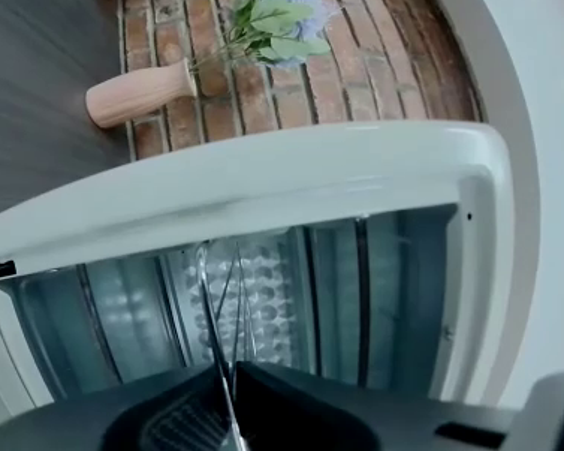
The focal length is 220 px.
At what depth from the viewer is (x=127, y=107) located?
0.212 meters

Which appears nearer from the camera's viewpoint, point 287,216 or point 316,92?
point 287,216

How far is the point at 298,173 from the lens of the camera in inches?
2.60

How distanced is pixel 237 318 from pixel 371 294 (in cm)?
23.0

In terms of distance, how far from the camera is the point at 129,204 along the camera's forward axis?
0.191ft

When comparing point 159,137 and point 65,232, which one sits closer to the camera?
point 65,232

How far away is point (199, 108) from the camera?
325 millimetres

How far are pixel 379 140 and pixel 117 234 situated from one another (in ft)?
0.286

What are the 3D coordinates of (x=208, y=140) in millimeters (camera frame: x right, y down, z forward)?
(-109, -135, 331)

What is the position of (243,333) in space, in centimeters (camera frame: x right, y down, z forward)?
(-5.5, 16.4, 31.6)

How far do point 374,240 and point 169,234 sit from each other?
11.7 cm

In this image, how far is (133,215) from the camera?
5.9cm

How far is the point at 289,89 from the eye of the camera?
1.150 feet

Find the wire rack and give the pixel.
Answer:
(208,300)

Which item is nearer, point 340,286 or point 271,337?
point 340,286

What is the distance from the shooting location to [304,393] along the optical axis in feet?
0.205

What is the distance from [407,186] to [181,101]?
36.5 centimetres

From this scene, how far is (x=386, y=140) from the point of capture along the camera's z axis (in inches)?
2.73
